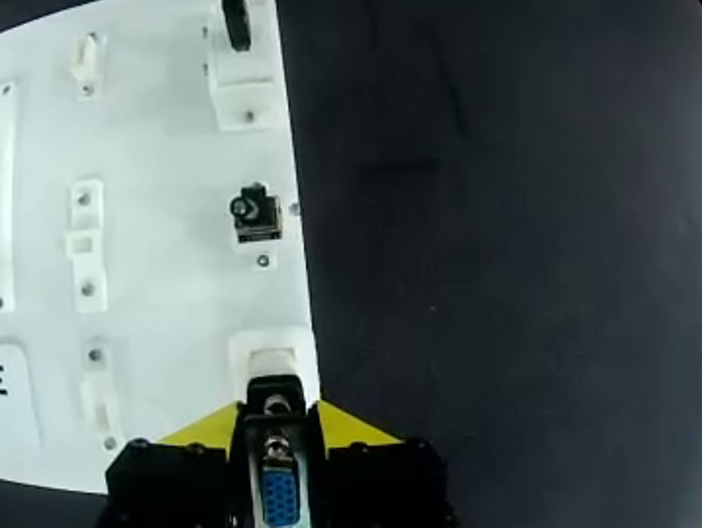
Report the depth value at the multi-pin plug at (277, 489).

3.6 inches

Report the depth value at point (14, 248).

5.8 inches

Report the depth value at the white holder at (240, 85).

5.9 inches

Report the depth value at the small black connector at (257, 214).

5.9 inches

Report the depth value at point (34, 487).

5.7 inches

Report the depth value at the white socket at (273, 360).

5.2 inches

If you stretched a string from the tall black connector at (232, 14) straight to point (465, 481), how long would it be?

9.2 inches

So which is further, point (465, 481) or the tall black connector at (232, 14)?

point (465, 481)

